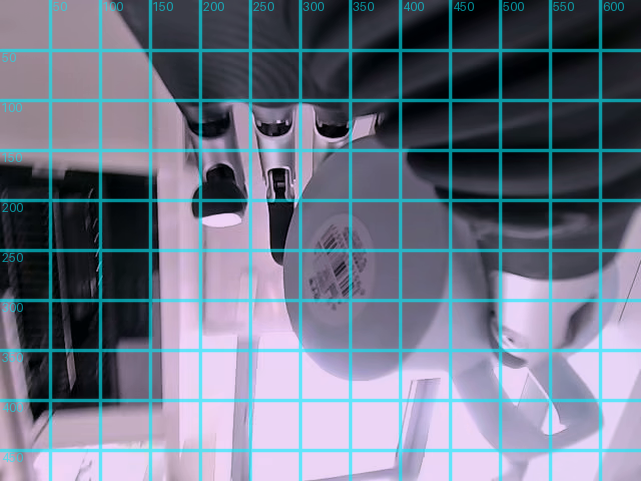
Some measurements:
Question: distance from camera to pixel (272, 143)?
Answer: About 13.2 cm.

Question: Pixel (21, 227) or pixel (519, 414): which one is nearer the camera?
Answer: Should be pixel (519, 414).

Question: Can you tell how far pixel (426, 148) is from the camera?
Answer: Pixel (426, 148) sits about 6.4 cm away.

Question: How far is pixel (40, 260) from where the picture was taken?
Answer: It's roughly 68.9 cm from the lens.

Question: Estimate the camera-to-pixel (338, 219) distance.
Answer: 10.9 cm from the camera.

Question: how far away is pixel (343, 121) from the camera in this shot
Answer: Close to 11.5 cm.

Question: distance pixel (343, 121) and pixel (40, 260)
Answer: Estimated: 85.8 cm.

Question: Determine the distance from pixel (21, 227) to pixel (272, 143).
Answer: I get 84.5 cm.

